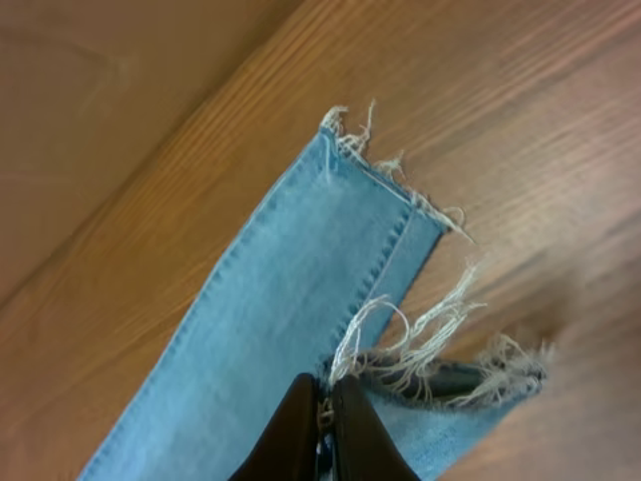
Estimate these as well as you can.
<question>From the camera, how far is point (391, 219)? Measure in centimetres. Round it. Just the number.</question>
<answer>30</answer>
<question>Between point (370, 238) and point (167, 374), how much farther out is the latter? Measure in centimetres. Round it. Just the number.</question>
<answer>13</answer>
<question>Of point (96, 369) and point (31, 135), which one is farther from the camera?</question>
<answer>point (96, 369)</answer>
<question>is point (492, 146) more distant from the lens than point (381, 147)
Answer yes or no.</question>
<answer>No</answer>
<question>How far off is point (96, 369) from point (381, 147)? Measure in centimetres. Round it. Just the number.</question>
<answer>43</answer>
